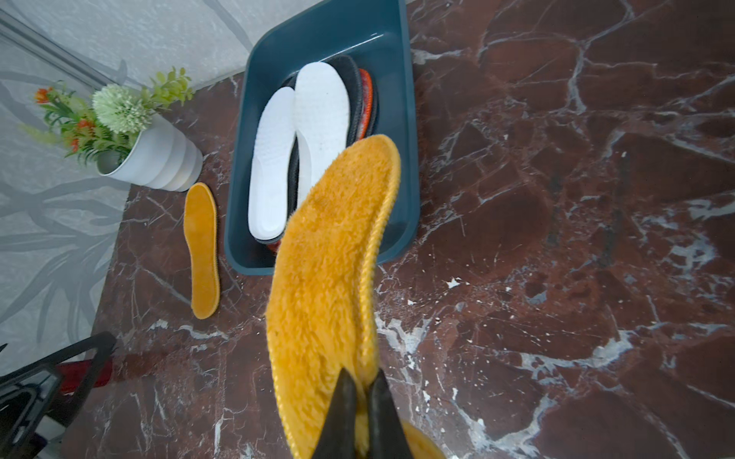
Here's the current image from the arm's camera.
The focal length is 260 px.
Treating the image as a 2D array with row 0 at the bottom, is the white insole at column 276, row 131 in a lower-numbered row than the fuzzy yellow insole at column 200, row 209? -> No.
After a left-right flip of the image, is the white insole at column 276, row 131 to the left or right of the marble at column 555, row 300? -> Right.
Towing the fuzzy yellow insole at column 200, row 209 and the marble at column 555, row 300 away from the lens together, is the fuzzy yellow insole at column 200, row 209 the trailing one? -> No.
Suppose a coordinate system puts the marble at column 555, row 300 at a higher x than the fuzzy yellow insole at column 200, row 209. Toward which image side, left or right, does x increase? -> Right.
